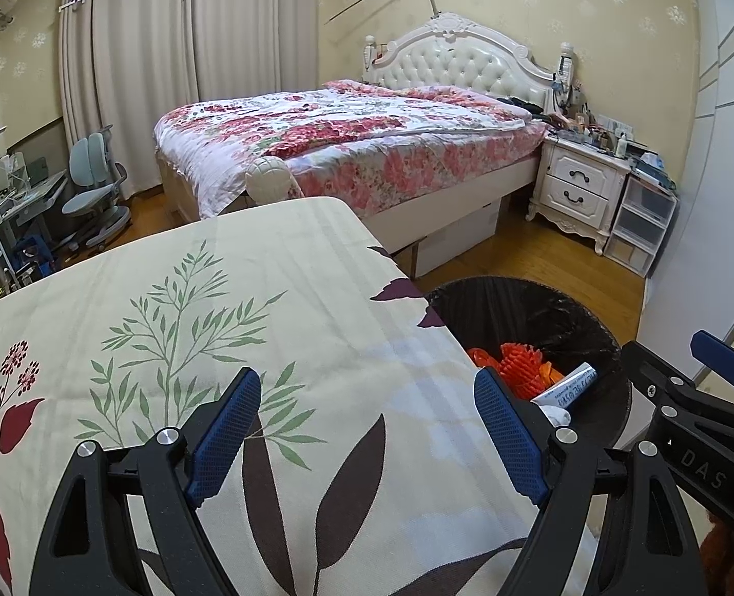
Please give distance of the bin @ (521, 301) from the floral tablecloth @ (161, 328). In cm, please. Digits only.
41.0
please estimate depth for the floral tablecloth @ (161, 328)
In cm, please. Digits only.
22.3
Has the bin @ (521, 301) got more than 100cm of space between it and the camera?
no
